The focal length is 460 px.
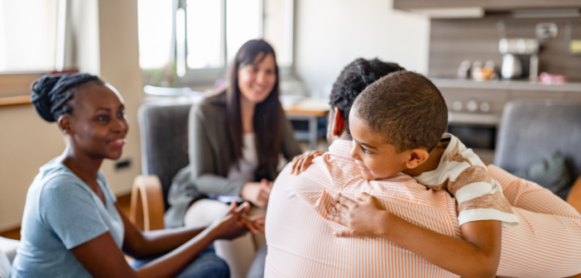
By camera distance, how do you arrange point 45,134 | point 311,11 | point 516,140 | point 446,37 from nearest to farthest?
point 516,140, point 45,134, point 446,37, point 311,11

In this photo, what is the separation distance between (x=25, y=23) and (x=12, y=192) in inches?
41.0

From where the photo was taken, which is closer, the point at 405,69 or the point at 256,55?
the point at 405,69

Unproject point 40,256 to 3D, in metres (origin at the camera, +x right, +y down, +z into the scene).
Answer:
(-0.58, 0.27, 1.05)

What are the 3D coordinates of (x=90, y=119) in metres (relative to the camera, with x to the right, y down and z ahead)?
(-0.49, -0.05, 1.12)

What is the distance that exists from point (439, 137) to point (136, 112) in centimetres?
304

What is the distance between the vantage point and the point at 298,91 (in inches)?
197

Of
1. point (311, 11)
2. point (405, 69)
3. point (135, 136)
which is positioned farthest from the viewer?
point (311, 11)

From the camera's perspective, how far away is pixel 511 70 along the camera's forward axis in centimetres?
426

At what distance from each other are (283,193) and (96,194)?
1.79ft

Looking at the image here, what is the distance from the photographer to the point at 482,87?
3988 mm

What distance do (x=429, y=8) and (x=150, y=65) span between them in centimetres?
250

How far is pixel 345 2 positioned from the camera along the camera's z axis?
17.4 feet

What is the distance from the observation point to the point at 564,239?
0.78 m

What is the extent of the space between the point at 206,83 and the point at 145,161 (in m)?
2.52

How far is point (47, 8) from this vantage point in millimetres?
2992

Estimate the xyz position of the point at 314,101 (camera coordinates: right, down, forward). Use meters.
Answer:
(0.21, -0.33, 4.04)

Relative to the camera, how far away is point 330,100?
3.30 ft

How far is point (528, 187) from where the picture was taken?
0.91m

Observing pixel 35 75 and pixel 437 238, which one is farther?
pixel 35 75

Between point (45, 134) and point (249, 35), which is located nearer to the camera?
point (45, 134)

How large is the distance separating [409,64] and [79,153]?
442cm

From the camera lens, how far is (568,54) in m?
4.23
